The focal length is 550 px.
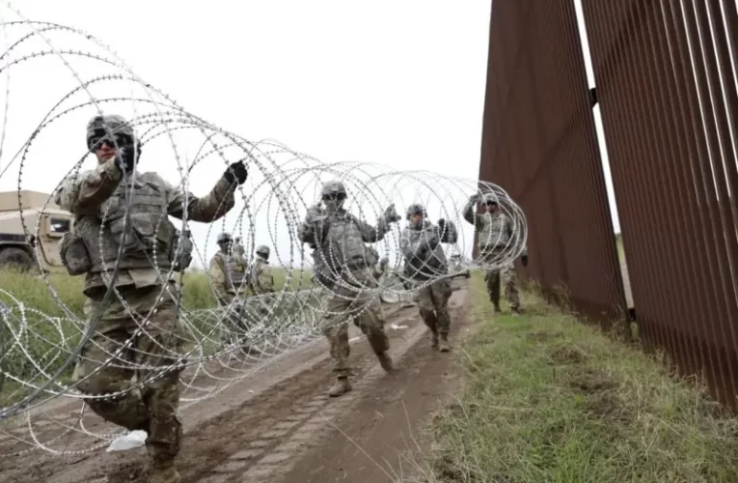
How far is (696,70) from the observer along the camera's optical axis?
109 inches

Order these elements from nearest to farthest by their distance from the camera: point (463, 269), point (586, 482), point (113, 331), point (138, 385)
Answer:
1. point (586, 482)
2. point (138, 385)
3. point (113, 331)
4. point (463, 269)

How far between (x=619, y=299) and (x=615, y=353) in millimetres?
672

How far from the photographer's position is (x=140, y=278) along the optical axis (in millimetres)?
3377

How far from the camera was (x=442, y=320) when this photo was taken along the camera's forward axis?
23.7 ft

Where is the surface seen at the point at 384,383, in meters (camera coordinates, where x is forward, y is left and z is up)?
(5.47, -0.15, -1.41)

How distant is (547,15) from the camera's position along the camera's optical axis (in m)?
6.42

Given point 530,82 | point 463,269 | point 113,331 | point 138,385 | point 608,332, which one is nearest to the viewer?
point 138,385

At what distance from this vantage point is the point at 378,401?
187 inches

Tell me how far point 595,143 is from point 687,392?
263 centimetres

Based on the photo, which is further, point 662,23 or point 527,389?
point 527,389

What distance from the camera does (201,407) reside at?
17.1ft

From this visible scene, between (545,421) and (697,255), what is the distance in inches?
49.1

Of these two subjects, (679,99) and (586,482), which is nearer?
(586,482)

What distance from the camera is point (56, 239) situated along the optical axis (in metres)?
13.6

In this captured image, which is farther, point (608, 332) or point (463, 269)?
point (463, 269)

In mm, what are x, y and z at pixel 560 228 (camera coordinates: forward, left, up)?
(7660, -2645, 180)

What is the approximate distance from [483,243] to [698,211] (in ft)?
21.5

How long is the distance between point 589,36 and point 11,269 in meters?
10.8

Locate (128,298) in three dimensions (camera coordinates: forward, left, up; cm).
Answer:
(342, 149, -35)

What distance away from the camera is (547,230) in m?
8.86

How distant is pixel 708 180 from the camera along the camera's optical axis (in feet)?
9.16

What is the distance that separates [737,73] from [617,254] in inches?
114
